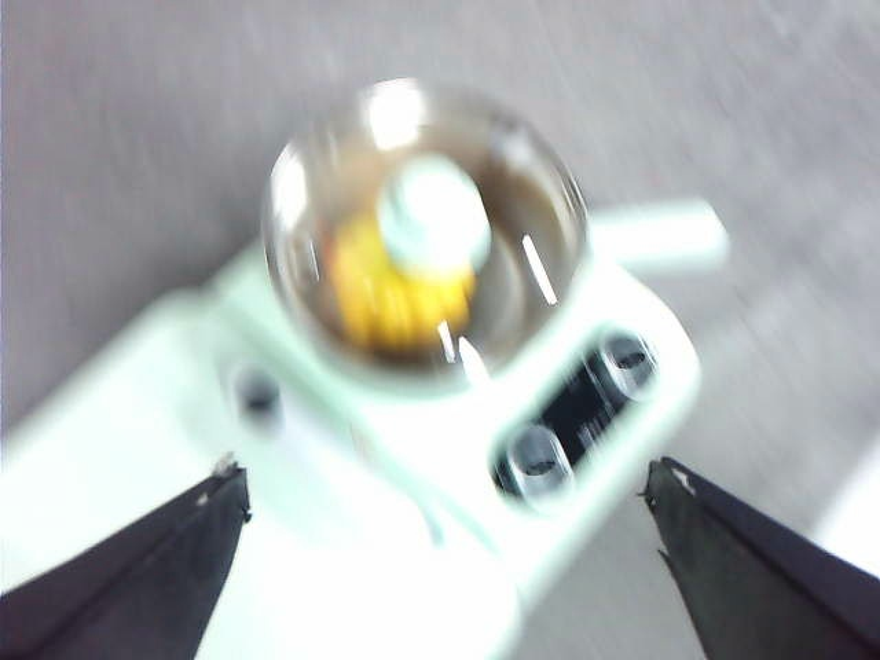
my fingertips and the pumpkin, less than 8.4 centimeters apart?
no
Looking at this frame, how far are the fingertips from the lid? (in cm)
15.9 centimeters
